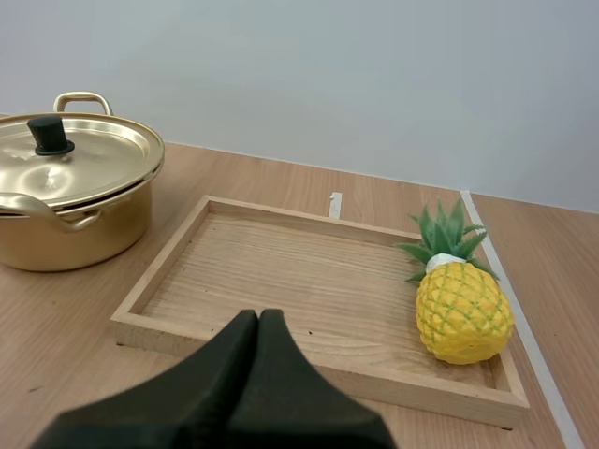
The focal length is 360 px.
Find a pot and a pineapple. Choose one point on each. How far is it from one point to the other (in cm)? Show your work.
Pot: pixel (78, 172), depth ≈ 27.3 cm
Pineapple: pixel (464, 317), depth ≈ 21.5 cm
Gap across the image ≈ 28.4 cm
Depth gap = 27.3 − 21.5 = 5.8 cm
Straight-line distance = √(gap across the image² + depth gap²) = √(28.4² + 5.8²) = 29.0 cm
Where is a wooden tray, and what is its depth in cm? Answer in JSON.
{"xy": [236, 256], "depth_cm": 31.2}
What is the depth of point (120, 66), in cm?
44.6
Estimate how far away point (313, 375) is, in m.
0.073
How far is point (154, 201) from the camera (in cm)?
38.1
